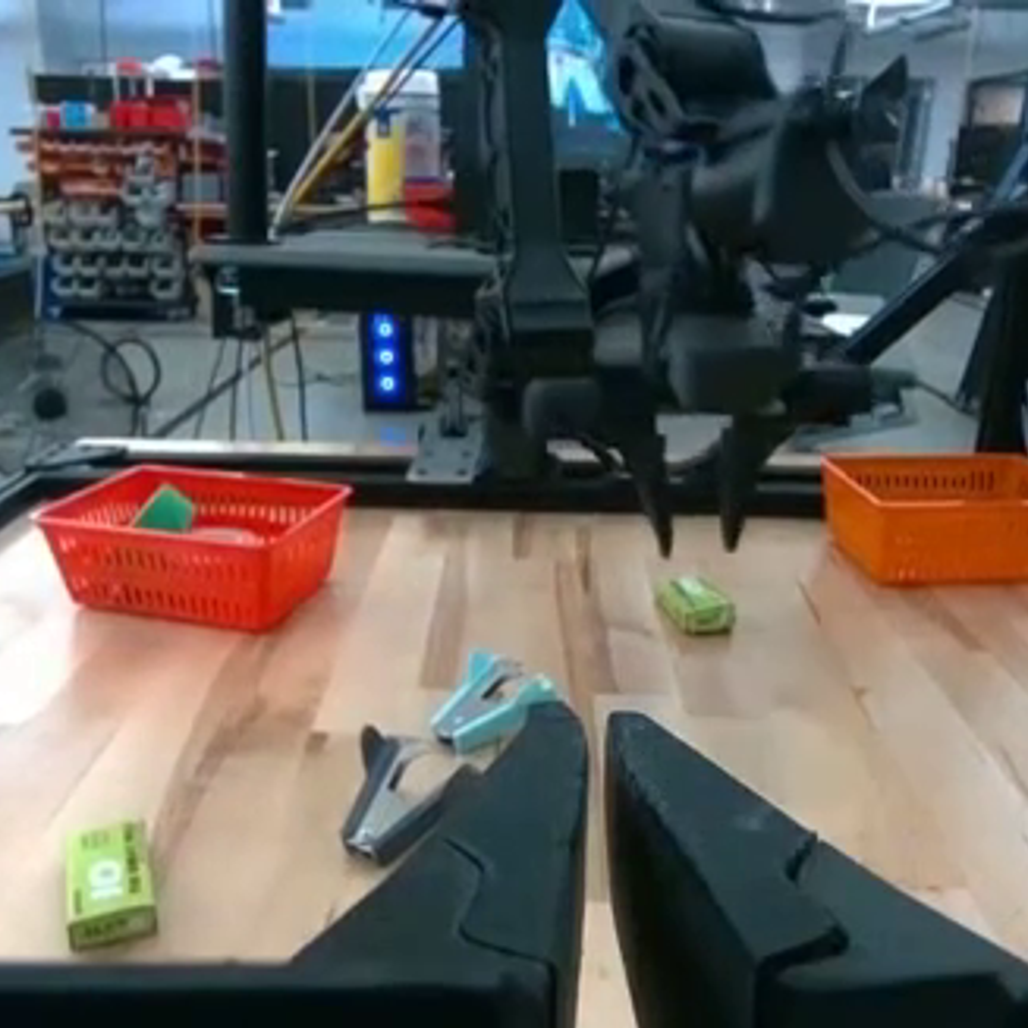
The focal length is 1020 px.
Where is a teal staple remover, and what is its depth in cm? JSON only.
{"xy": [482, 712], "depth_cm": 46.9}
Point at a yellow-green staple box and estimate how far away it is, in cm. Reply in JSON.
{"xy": [111, 884], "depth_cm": 34.0}
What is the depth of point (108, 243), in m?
3.46
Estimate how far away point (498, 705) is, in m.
0.47
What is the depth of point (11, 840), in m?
0.38
